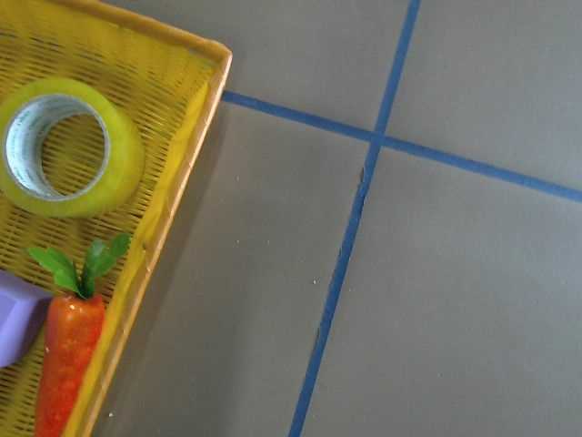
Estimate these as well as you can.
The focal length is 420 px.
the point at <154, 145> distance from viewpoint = 0.38 m
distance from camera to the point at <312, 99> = 0.38 m
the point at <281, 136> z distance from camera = 0.38 m
